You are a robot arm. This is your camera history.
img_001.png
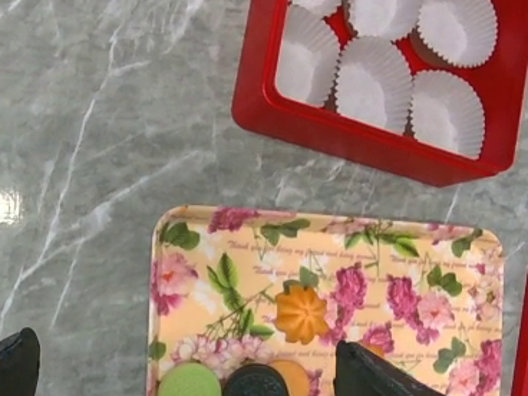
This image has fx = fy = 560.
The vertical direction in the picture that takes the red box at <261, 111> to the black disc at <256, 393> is down.
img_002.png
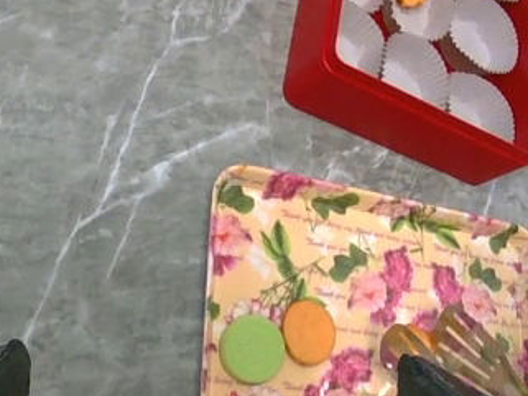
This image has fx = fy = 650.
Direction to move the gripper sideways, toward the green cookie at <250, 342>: right.
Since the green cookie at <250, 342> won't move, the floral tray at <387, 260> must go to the left in the image to meet it.
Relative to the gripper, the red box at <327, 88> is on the right.
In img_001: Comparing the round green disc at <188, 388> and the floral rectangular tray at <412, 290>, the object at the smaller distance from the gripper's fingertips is the round green disc.
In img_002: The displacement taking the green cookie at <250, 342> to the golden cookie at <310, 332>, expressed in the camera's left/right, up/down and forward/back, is 4.0 cm to the right, 0.5 cm up and 1.7 cm forward.
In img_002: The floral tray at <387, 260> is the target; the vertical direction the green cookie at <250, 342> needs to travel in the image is up.
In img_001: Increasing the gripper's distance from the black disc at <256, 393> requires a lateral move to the left.
